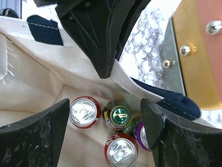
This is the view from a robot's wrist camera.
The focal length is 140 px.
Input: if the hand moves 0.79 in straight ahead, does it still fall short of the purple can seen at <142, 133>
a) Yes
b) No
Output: b) No
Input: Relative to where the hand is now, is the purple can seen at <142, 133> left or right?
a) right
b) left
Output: a) right
